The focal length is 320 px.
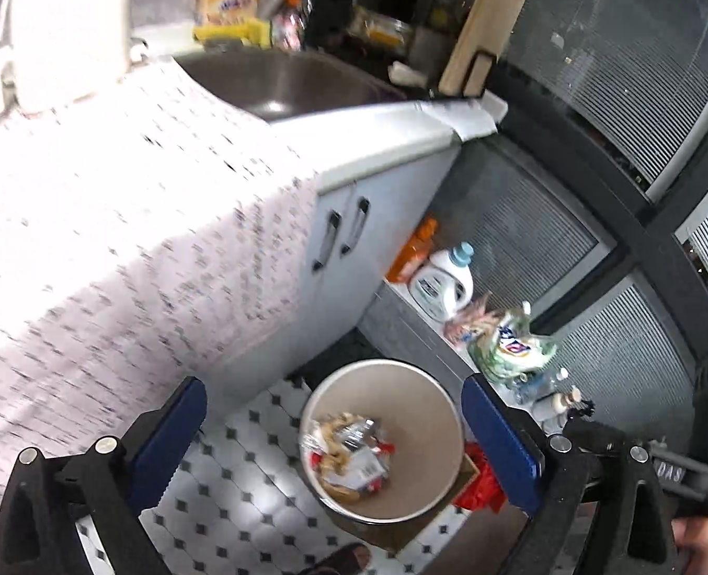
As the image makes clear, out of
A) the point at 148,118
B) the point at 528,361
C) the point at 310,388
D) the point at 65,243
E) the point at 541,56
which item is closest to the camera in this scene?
the point at 65,243

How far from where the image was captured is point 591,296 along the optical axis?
0.646 metres

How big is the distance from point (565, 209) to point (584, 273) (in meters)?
0.167

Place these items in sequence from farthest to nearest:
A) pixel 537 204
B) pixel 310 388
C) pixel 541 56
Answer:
pixel 310 388, pixel 537 204, pixel 541 56

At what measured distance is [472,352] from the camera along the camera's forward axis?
2.918 ft

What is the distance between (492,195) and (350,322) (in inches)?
23.50

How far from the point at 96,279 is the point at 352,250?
1.417ft

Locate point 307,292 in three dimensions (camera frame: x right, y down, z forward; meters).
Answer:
(-0.081, 0.010, 0.564)

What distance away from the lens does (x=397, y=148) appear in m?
0.380

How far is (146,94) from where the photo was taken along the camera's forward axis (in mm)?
307

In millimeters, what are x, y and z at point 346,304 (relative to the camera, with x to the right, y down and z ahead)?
(-19, 44, 833)

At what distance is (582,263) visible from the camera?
2.108ft

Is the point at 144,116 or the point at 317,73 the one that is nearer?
the point at 144,116

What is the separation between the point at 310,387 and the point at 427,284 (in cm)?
54.1

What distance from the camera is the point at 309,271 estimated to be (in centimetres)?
49.7

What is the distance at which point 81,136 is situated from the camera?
238mm

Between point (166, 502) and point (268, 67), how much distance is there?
1.214 meters

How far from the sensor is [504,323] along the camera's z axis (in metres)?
0.798

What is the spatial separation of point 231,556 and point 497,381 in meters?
0.976

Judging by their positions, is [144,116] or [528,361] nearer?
[144,116]

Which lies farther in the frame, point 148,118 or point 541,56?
point 541,56

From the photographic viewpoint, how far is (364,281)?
31.65 inches

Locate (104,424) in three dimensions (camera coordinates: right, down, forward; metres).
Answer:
(-0.297, 0.168, 0.276)
